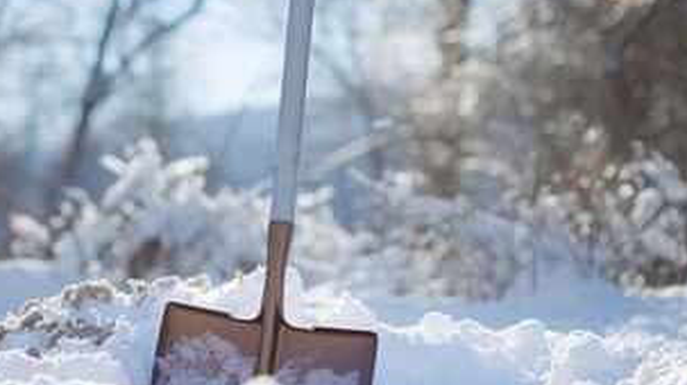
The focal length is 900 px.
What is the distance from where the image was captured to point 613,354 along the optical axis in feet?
9.32

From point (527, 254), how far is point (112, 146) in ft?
66.3

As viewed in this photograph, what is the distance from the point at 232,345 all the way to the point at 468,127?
9.39 m

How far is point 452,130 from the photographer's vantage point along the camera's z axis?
11570 millimetres

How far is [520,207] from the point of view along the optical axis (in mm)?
6043

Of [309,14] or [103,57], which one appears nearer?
[309,14]

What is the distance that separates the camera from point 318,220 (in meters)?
8.59

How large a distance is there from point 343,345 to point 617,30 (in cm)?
789

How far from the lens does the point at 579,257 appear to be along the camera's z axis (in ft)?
19.3

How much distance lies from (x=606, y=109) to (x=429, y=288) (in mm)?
5109

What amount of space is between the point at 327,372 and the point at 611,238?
155 inches

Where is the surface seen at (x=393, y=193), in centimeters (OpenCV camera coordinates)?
(36, 1, 654)

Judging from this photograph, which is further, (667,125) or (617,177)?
(667,125)

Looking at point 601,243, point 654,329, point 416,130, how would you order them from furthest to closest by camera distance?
point 416,130 > point 601,243 > point 654,329

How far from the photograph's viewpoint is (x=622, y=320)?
15.5 ft

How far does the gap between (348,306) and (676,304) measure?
2777mm

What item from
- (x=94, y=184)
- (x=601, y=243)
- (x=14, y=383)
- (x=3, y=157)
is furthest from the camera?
(x=3, y=157)

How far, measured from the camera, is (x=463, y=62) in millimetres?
11627

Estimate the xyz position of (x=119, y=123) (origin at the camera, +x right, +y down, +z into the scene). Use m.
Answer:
(-5.29, -1.63, 20.91)

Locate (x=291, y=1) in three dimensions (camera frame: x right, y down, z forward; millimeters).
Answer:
(-144, -525, 2452)

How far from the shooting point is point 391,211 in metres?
6.96

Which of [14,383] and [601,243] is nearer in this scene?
[14,383]

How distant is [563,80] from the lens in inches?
447
